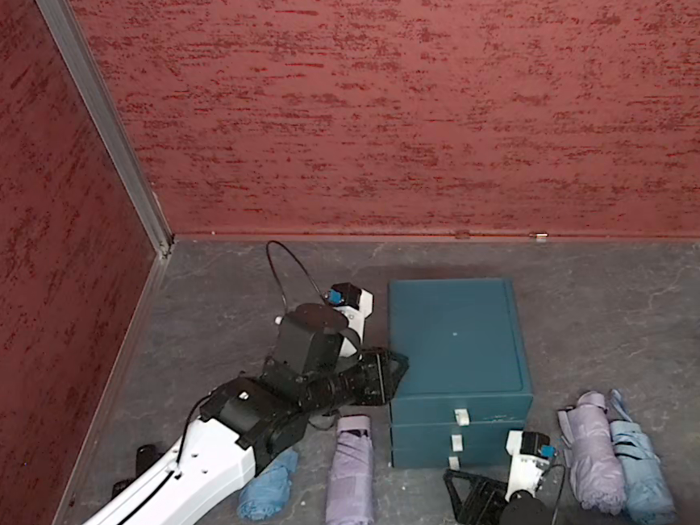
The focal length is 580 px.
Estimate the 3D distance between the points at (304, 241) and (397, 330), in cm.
50.7
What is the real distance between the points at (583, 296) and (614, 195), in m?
0.222
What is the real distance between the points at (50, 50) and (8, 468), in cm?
62.8
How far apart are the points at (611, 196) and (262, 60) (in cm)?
71.3
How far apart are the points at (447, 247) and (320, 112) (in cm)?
37.7
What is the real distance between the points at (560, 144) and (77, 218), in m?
0.853
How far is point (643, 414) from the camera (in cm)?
98.4
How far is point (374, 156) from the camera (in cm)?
111.1
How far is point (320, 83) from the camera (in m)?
0.984
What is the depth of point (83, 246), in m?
0.984
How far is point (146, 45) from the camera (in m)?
0.945
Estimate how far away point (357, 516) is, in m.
0.834
